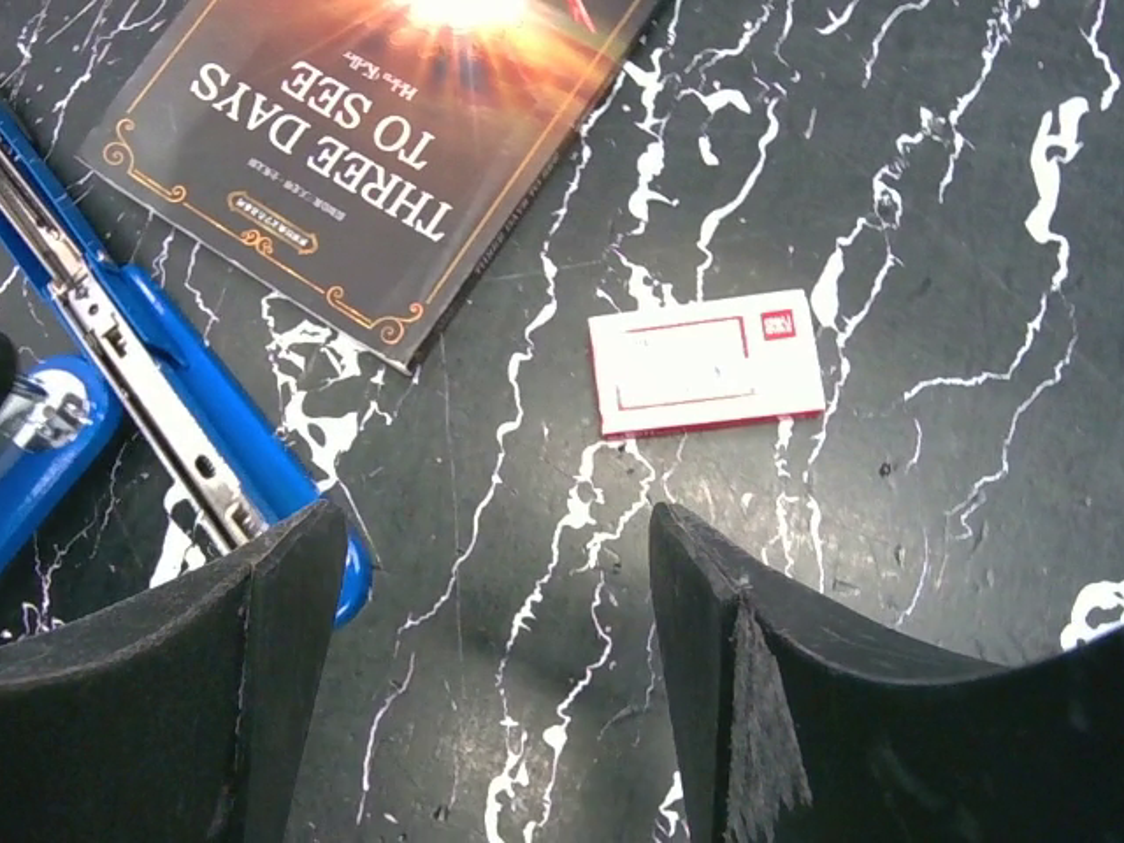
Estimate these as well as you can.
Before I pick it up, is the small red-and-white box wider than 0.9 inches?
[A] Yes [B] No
A
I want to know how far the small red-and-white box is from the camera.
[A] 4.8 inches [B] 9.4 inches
B
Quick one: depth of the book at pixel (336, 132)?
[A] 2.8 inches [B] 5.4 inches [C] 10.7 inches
C
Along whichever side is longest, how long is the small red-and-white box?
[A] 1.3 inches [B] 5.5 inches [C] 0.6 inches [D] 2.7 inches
D
